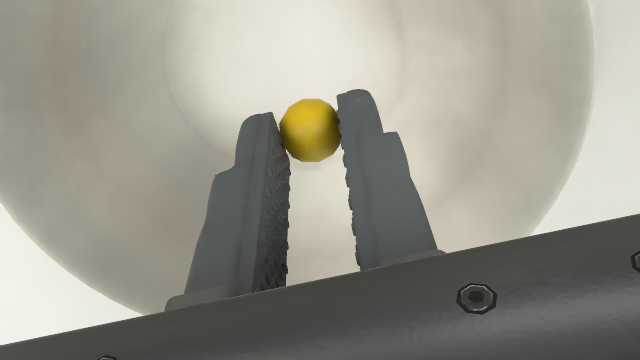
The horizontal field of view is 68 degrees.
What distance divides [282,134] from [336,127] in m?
0.016

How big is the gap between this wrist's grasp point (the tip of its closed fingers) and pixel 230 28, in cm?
6.1

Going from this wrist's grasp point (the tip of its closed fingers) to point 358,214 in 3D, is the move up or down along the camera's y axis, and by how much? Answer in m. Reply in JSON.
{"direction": "down", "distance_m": 0.023}

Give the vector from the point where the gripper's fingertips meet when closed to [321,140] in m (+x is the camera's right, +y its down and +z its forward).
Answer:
(0.003, 0.004, -0.011)

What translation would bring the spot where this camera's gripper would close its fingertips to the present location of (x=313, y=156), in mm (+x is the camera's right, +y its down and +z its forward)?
(1, 9, -8)

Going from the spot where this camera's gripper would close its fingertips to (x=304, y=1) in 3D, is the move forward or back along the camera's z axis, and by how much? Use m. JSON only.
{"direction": "forward", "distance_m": 0.026}

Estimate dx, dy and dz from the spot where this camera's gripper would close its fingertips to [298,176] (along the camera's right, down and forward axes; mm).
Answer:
(-7, 14, 69)

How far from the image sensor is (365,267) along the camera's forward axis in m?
0.085

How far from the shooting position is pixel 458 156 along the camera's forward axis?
0.193 meters

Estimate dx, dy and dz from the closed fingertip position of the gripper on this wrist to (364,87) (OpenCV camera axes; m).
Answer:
(0.021, -0.022, 0.046)

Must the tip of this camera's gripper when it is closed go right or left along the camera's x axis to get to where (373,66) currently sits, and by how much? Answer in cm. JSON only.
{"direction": "right", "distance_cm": 2.4}

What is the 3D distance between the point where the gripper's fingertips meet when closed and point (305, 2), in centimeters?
5.6

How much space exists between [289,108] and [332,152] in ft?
0.061

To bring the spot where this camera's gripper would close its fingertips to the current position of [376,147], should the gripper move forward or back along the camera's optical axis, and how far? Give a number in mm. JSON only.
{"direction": "back", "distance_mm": 38}

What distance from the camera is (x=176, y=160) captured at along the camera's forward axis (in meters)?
0.206

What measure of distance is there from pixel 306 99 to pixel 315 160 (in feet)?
0.062

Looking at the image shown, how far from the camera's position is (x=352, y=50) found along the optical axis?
0.189 m

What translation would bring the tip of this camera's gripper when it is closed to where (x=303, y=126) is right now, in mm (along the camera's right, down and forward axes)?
(-2, 0, -13)

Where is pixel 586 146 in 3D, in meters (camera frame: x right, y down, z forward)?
(0.126, -0.016, 0.227)

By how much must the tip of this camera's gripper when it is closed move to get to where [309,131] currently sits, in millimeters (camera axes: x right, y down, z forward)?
(-1, 2, -13)
